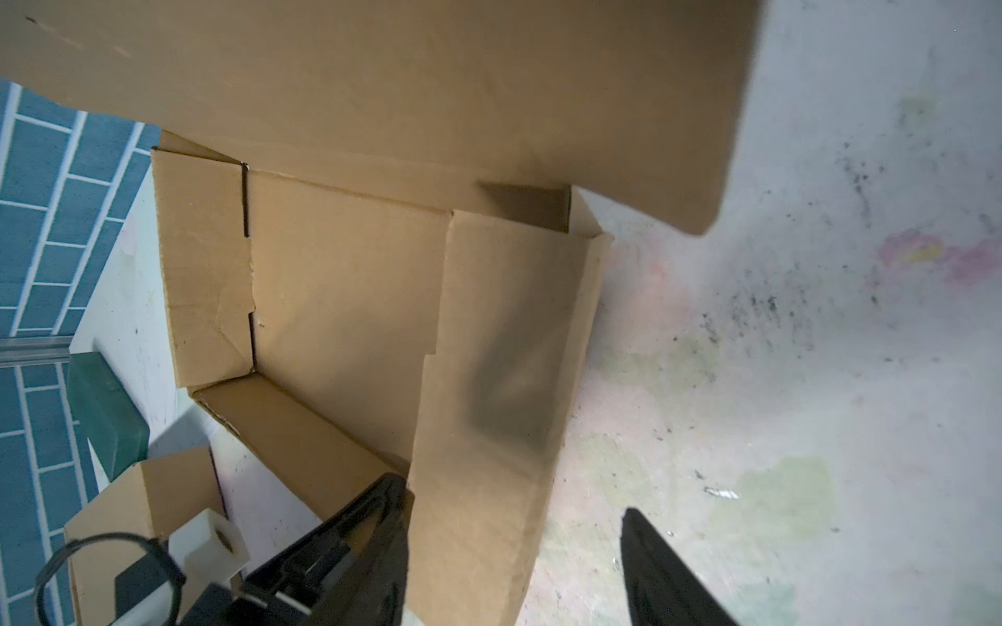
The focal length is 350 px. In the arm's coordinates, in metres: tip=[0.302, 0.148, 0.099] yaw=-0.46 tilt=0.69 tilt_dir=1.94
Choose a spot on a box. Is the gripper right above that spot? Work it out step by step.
Box: pixel (384, 244)
Going straight down, the gripper lands at: (549, 486)
Error right in the picture ≈ -0.128 m
Error up in the picture ≈ 0.095 m
Picture right, in the arm's axes = (cos(yaw), sin(yaw)) = (cos(-0.46), sin(-0.46)) = (0.896, -0.444)
Picture up, in the arm's axes = (-sin(yaw), cos(yaw)) = (0.444, 0.896)
Move = error right × picture right + error up × picture up = -0.128 × (0.896, -0.444) + 0.095 × (0.444, 0.896) = (-0.073, 0.142) m
Goal = tip + move = (0.302, 0.148) + (-0.073, 0.142) = (0.229, 0.290) m
Length of the move = √((-0.073)² + 0.142²) = 0.160 m
Lined up (within 0.02 m)? 0.160 ≥ 0.02, so no
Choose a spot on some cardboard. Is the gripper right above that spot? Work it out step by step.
Cardboard: pixel (165, 490)
Going straight down, the gripper lands at: (549, 486)
Error right in the picture ≈ -0.372 m
Error up in the picture ≈ -0.088 m
Picture right, in the arm's axes = (cos(yaw), sin(yaw)) = (cos(-0.46), sin(-0.46)) = (0.896, -0.444)
Picture up, in the arm's axes = (-sin(yaw), cos(yaw)) = (0.444, 0.896)
Move = error right × picture right + error up × picture up = -0.372 × (0.896, -0.444) + (-0.088) × (0.444, 0.896) = (-0.372, 0.086) m
Goal = tip + move = (0.302, 0.148) + (-0.372, 0.086) = (-0.070, 0.234) m
Length of the move = √((-0.372)² + 0.086²) = 0.382 m
Lined up (within 0.02 m)? 0.382 ≥ 0.02, so no
